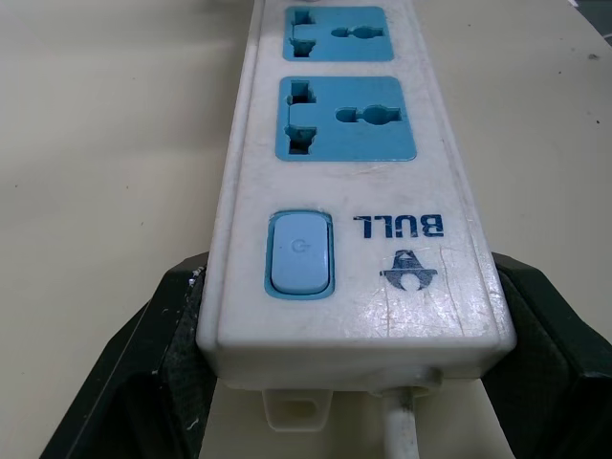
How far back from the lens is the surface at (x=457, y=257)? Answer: 7.1 cm
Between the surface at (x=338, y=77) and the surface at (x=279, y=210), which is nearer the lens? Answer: the surface at (x=279, y=210)
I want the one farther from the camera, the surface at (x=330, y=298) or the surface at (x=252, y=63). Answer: the surface at (x=252, y=63)
